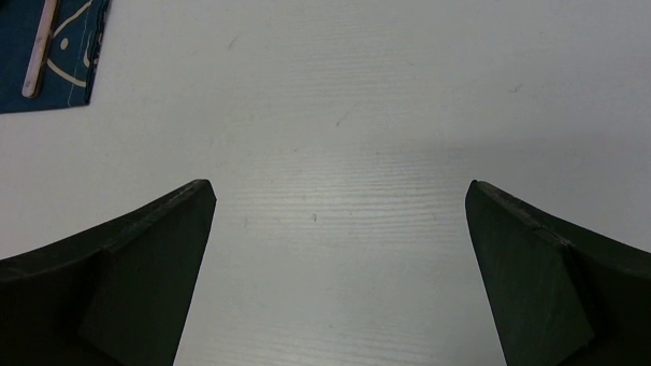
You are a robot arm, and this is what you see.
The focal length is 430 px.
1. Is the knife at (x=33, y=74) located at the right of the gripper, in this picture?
no
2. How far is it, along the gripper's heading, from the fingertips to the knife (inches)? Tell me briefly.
About 8.3 in, forward only.
